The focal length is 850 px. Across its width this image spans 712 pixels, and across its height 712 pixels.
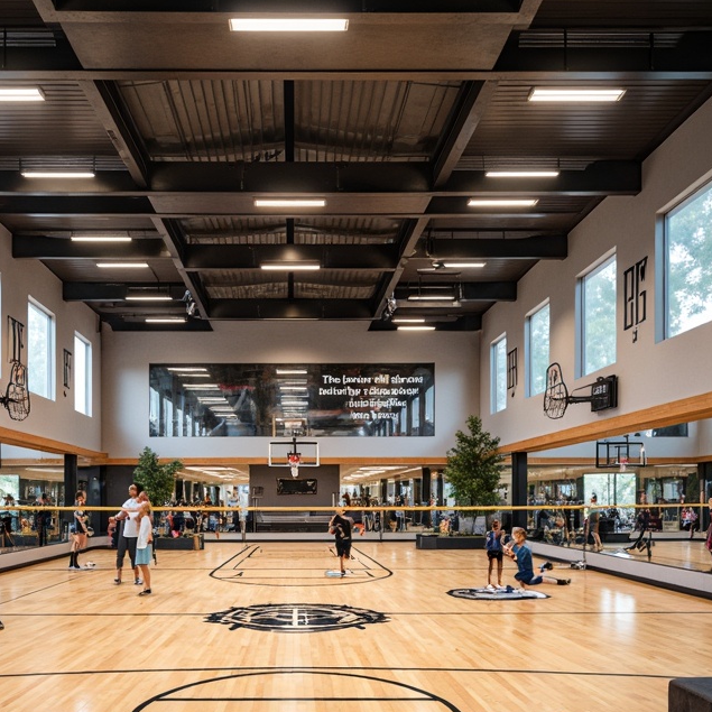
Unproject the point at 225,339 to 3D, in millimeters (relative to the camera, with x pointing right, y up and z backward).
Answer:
(-4482, 568, -28759)

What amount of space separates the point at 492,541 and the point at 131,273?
13.6 metres

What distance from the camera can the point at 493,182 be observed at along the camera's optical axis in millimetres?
15263

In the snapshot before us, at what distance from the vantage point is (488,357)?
2888 centimetres

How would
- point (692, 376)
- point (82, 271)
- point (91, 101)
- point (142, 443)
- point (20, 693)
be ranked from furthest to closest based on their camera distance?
point (142, 443) > point (82, 271) > point (692, 376) > point (91, 101) > point (20, 693)

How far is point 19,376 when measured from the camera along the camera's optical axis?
18934mm

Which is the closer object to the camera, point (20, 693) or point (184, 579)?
point (20, 693)

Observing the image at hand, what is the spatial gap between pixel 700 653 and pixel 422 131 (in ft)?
29.2

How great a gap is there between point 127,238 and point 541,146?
838 cm

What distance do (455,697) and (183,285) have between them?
18.9 m

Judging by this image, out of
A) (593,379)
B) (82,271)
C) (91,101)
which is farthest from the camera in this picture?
(82,271)

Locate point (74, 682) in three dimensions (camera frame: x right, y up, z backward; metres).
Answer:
(-2.60, -3.02, -7.54)

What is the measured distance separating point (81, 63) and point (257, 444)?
779 inches

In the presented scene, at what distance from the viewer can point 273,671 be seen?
26.3 ft

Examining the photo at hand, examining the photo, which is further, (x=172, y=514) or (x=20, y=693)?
(x=172, y=514)

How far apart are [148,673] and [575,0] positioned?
29.6 feet

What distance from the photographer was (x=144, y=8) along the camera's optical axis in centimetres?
864

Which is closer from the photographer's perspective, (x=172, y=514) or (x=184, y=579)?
(x=184, y=579)

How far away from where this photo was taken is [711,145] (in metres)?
13.6

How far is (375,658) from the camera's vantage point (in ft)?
28.5

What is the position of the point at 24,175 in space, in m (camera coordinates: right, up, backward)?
(-5.84, 3.18, -14.56)

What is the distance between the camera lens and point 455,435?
93.3 ft

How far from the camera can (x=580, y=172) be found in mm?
16303
